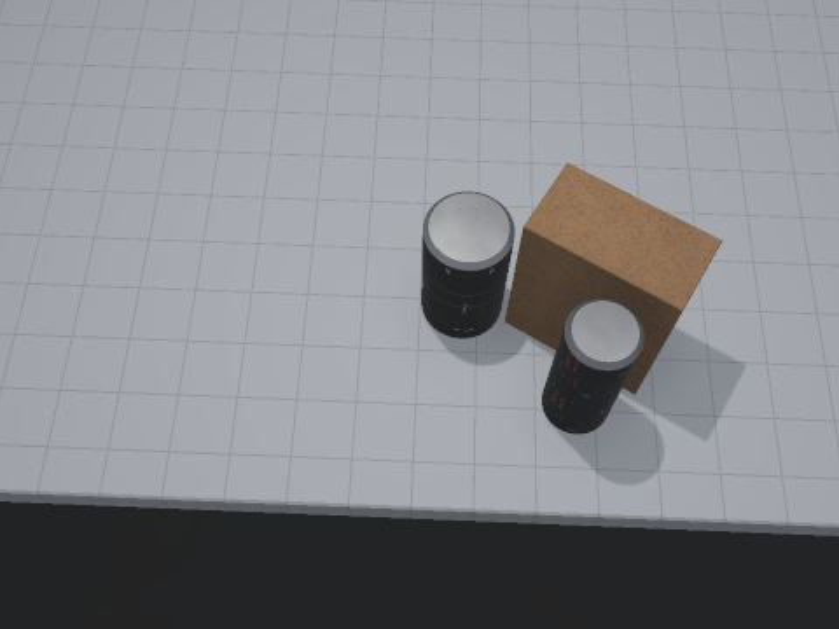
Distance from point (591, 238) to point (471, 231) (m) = 0.087
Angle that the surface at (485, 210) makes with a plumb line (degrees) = 89
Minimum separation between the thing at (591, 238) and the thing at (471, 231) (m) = 0.005
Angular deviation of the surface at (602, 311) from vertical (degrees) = 90
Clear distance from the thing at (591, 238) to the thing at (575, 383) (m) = 0.006
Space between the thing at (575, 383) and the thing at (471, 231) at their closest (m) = 0.064
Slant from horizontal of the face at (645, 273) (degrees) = 0
